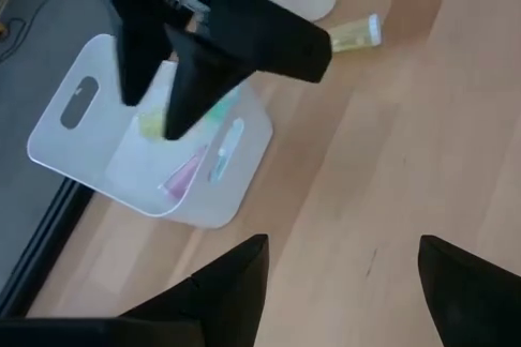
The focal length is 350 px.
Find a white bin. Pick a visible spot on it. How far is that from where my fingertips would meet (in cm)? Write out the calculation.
Where the fingertips would meet: pixel (343, 256), depth ≈ 11.0 cm
White bin: pixel (97, 148), depth ≈ 35.3 cm
Ahead = object depth - fingertip depth = 35.3 - 11.0 = 24.3 cm
Right of the fingertips ≈ -22.9 cm
Down from the fingertips ≈ -6.8 cm
Total distance = √(ahead² + right² + down²) = √(24.3² + (-22.9)² + (-6.8)²) = 34.1 cm
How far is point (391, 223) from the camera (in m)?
0.28
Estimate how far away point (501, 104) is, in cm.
28.7
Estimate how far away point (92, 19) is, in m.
1.93
